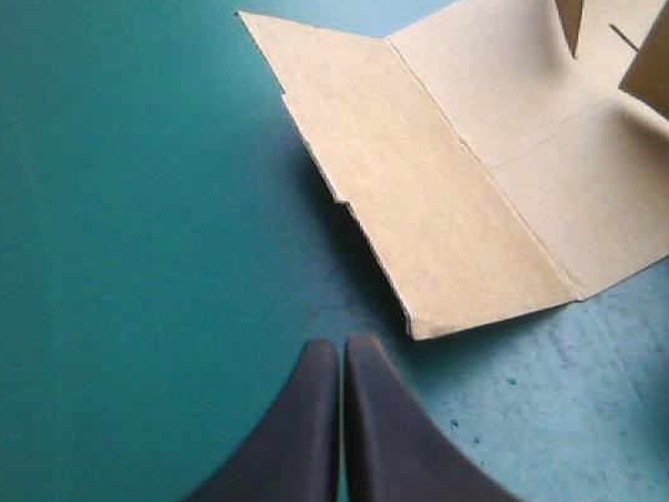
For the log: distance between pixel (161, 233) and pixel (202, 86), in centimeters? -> 9.0 centimeters
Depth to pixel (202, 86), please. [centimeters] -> 33.5 centimeters
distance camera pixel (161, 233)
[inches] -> 11.9 inches
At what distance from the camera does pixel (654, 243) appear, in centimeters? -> 27.0 centimeters
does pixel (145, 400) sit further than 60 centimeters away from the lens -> no
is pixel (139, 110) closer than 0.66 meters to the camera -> yes
